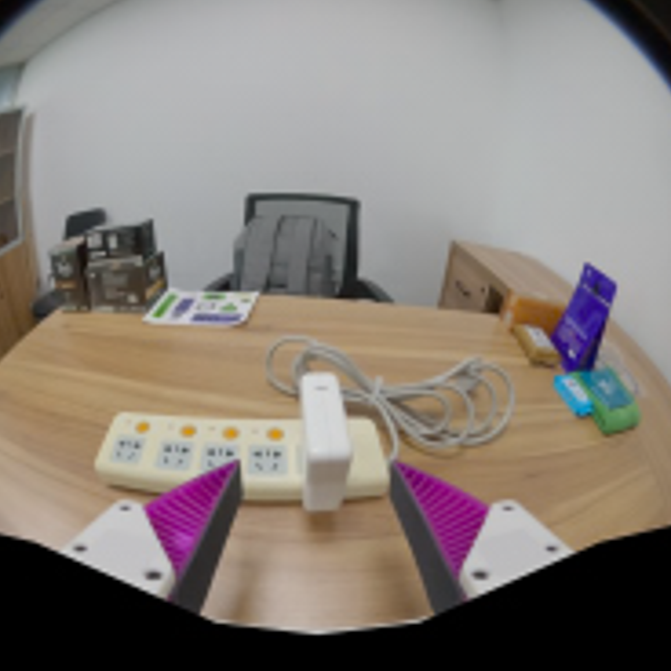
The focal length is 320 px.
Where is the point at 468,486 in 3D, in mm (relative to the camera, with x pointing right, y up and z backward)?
(137, -151, -276)

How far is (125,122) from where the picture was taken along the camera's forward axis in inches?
45.62

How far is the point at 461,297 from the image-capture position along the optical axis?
119.1 cm

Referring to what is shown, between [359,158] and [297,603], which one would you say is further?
[359,158]

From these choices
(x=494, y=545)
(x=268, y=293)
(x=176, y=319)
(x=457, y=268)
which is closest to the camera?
(x=494, y=545)

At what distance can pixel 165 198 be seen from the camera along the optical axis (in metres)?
1.443

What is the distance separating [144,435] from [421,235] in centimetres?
167.0

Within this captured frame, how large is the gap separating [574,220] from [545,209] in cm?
22.0

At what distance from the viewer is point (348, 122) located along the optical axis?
4.346 ft

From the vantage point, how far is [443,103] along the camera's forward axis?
1262mm

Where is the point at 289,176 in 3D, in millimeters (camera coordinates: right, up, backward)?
(-220, 801, -1458)

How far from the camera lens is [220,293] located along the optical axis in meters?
0.605

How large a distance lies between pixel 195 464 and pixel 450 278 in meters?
1.284

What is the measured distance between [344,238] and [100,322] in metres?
0.839

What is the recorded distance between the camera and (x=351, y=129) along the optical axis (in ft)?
4.413

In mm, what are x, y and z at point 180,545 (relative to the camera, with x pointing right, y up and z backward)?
(-50, -68, -78)

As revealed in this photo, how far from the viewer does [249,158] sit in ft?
4.559

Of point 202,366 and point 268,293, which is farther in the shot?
point 268,293

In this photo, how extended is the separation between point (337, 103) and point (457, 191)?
78.1 centimetres

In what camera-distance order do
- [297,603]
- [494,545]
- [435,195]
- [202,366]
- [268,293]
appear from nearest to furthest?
[494,545]
[297,603]
[202,366]
[268,293]
[435,195]

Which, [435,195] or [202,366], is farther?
[435,195]

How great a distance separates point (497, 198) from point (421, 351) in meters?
1.548

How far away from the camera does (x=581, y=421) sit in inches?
14.18
